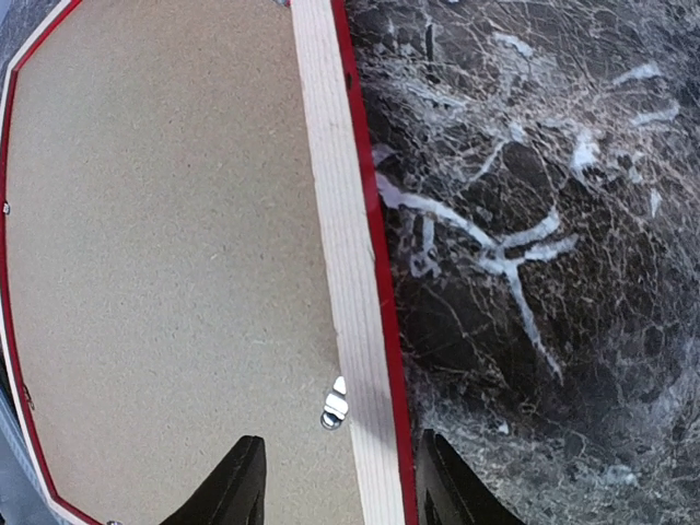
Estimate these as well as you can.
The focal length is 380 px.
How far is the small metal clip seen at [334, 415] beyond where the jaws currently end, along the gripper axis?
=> 3.0 cm
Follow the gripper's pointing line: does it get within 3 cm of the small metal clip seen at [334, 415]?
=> yes
